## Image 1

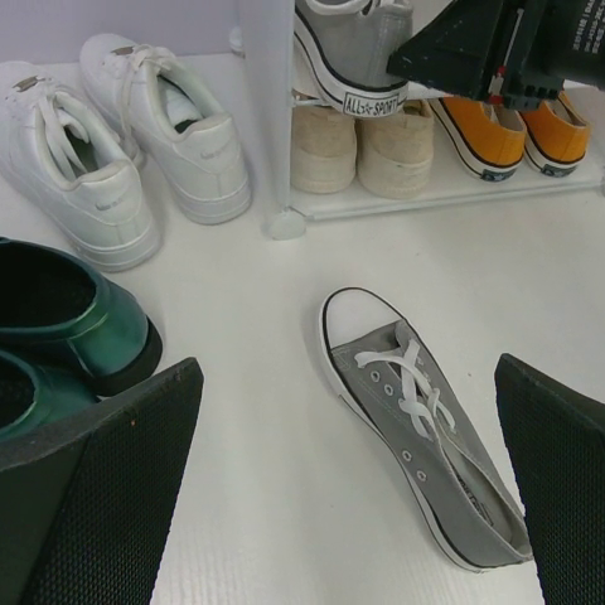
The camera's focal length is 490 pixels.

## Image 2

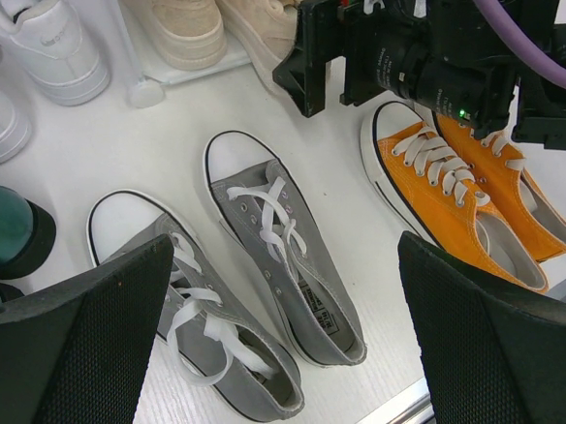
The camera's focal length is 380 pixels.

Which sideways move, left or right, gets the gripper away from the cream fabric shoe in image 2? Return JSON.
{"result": "right"}
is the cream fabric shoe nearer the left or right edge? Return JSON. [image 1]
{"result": "right"}
